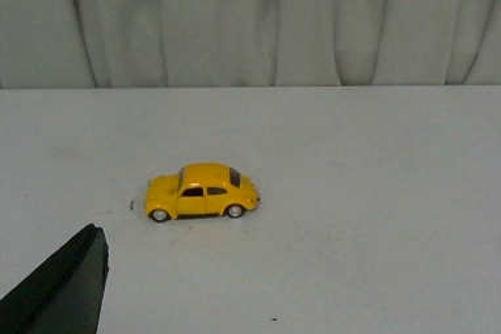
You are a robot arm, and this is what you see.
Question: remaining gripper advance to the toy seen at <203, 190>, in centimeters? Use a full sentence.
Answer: The along-axis distance from the fingertips to the toy seen at <203, 190> works out to 27.7 centimeters.

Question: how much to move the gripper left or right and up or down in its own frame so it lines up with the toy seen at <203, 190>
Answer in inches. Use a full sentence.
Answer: To center the toy seen at <203, 190> on the tool axis, the gripper moves 2.0 inches left and 8.4 inches down.

